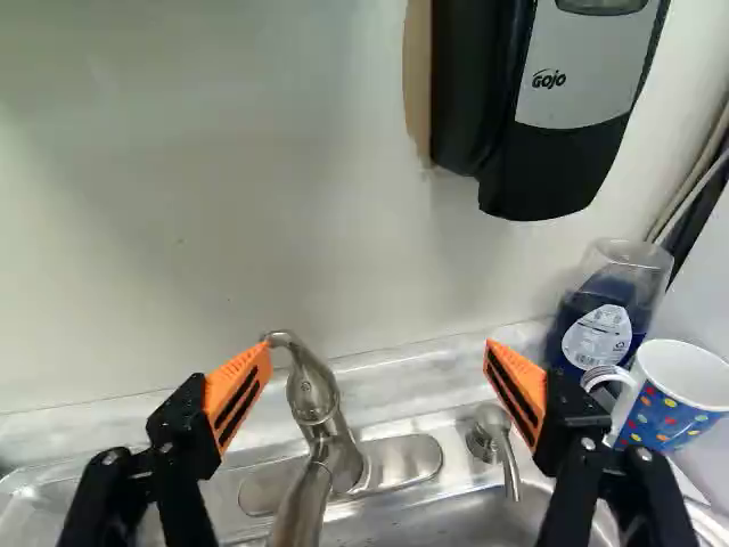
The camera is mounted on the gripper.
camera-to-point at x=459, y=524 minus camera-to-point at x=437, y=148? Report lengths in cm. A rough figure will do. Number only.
8
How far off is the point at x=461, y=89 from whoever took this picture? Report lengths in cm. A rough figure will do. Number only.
18
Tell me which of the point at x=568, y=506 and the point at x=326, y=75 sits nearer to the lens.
point at x=568, y=506
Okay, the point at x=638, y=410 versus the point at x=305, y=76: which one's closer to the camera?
point at x=305, y=76
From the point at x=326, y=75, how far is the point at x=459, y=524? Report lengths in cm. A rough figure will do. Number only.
48
